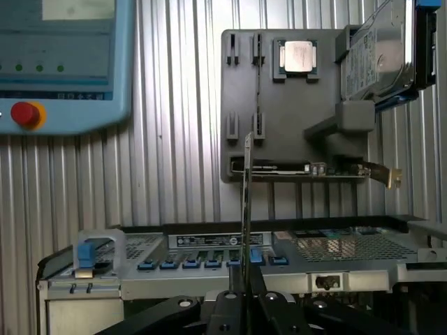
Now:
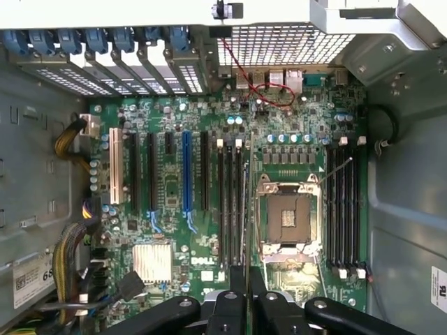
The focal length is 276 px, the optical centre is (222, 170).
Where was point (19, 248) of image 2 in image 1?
out of view
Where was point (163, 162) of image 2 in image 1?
hidden
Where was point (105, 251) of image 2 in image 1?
out of view
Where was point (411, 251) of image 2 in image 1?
out of view
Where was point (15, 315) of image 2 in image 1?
out of view
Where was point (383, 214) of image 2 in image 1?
out of view
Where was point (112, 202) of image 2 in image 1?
out of view
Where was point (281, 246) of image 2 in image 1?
out of view
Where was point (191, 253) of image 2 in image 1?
out of view
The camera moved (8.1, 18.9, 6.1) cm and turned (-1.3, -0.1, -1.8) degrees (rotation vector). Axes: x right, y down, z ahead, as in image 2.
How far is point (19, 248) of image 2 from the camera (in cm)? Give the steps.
In image 1: out of view, so can't triangulate
Estimated depth ≈ 22.4 cm
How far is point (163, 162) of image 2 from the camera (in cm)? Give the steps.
In image 1: hidden, so can't triangulate
Estimated depth ≈ 32.3 cm
